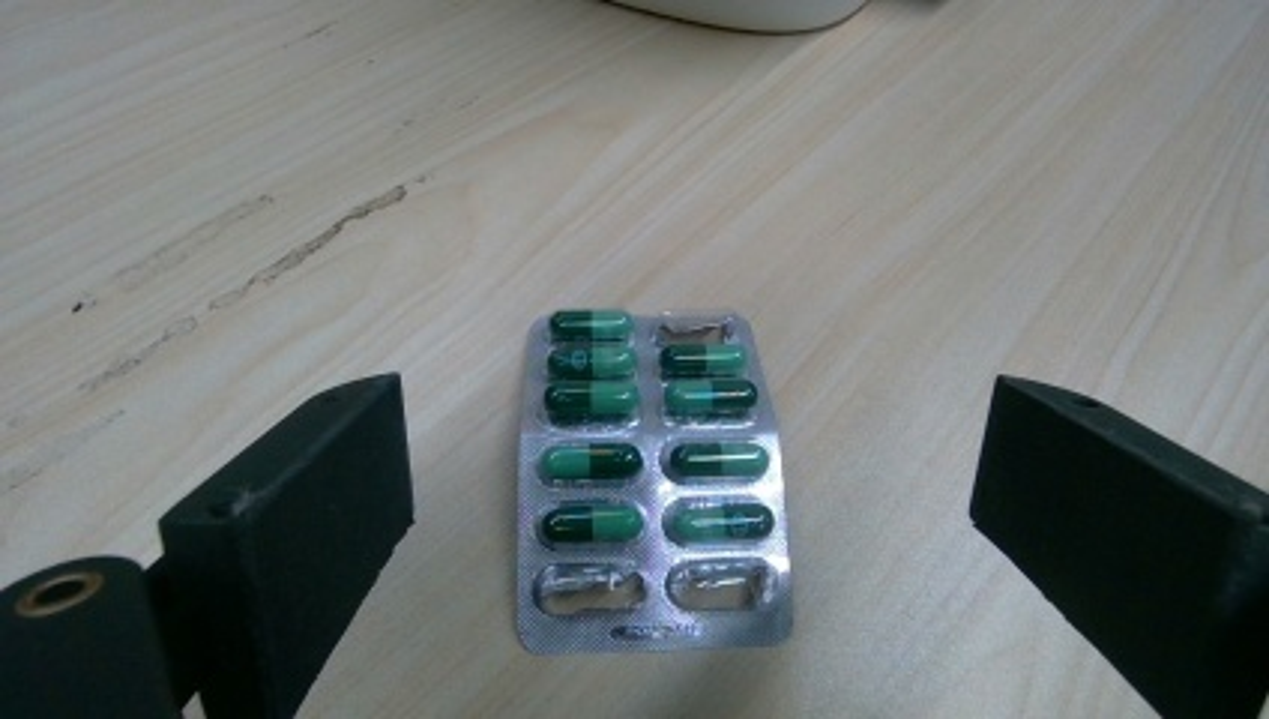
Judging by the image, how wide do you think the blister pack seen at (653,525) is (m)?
For the blister pack seen at (653,525), the width is 0.059 meters.
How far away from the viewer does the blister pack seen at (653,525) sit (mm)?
From the viewpoint of this photo, the blister pack seen at (653,525) is 142 millimeters away.
